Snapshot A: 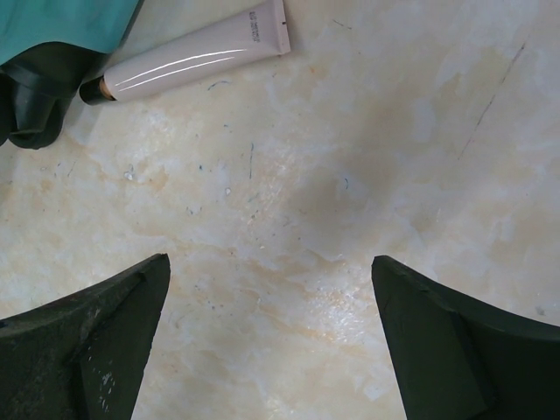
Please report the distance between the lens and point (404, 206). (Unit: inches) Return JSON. {"estimate_in": 8.4}
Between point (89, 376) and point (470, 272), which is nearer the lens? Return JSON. {"estimate": "point (89, 376)"}
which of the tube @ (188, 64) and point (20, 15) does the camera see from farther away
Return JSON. {"estimate": "tube @ (188, 64)"}
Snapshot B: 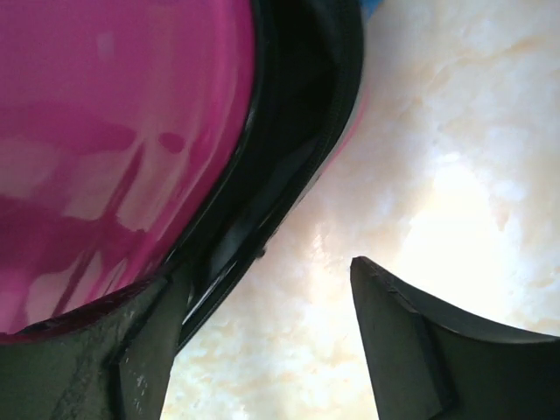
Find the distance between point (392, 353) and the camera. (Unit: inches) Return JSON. {"estimate_in": 4.0}
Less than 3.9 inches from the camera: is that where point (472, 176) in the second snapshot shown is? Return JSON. {"estimate": false}
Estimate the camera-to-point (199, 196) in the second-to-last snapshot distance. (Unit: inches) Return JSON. {"estimate_in": 9.9}
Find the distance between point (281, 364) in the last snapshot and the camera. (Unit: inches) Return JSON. {"estimate_in": 11.7}
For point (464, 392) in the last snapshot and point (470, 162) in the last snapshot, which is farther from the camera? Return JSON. {"estimate": "point (470, 162) in the last snapshot"}
